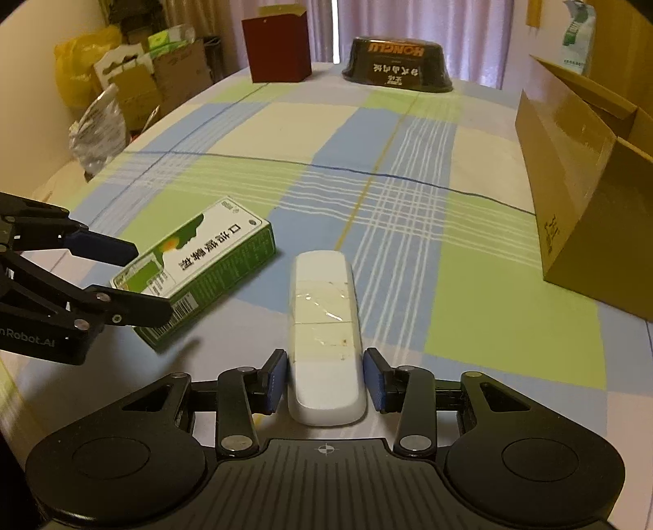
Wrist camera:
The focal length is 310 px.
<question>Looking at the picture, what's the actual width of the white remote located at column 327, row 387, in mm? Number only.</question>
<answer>34</answer>
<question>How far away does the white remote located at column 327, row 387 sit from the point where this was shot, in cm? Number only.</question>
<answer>13.1</answer>
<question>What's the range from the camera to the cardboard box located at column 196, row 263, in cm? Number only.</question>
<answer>18.2</answer>
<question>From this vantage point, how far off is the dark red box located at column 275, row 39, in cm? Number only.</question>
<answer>41.6</answer>
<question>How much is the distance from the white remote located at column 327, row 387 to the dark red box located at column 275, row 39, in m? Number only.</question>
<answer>0.568</answer>
